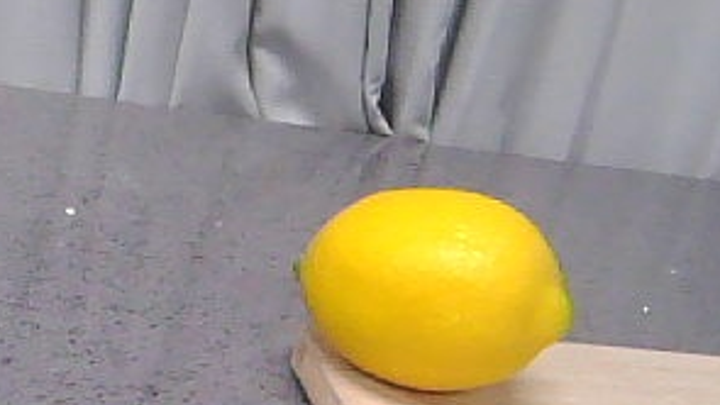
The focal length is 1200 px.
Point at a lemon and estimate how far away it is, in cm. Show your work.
Location: (435, 286)
Edge pixels: (317, 327), (551, 249)
Size in pixels = sqrt((551 - 317)**2 + (327 - 249)**2) = 247 px
Real size ~ 7.8 cm
Depth = focal length * real size / size in pixels = 1200 * 7.8 / 247 = 37.9 cm
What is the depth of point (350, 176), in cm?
68.8
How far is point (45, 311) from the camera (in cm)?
45.4
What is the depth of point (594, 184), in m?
0.77
